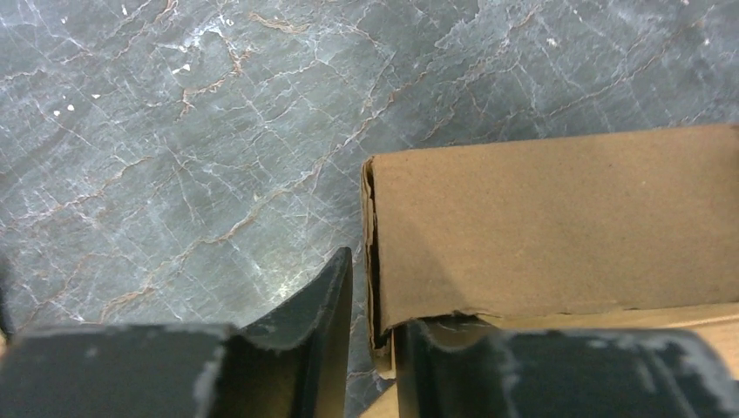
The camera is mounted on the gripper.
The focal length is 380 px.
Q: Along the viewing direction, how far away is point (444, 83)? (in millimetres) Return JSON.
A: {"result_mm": 190}
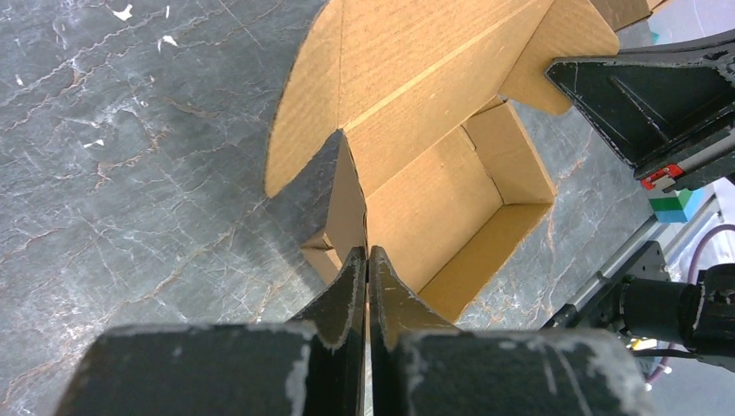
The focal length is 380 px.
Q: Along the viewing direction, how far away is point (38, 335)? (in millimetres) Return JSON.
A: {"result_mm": 184}
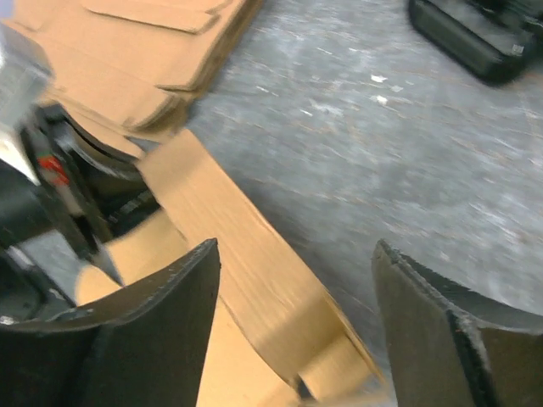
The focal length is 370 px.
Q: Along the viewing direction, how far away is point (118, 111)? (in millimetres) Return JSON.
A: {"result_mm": 430}
